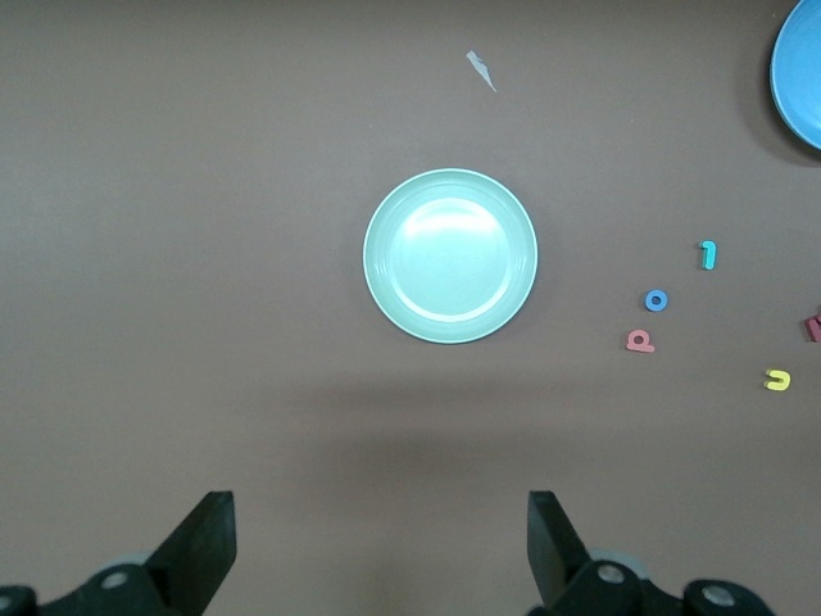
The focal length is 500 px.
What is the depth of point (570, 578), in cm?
11.2
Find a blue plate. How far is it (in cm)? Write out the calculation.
Pixel: (449, 256)
Endpoints: (363, 256), (536, 256)
Apparent size = 536 - 363 = 173 px
Actual size ~ 19.6 cm
Distance from the camera = focal length * actual size / apparent size = 500 * 19.6 / 173 = 56.6 cm
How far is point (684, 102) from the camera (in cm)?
55.8
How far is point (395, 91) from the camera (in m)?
0.572
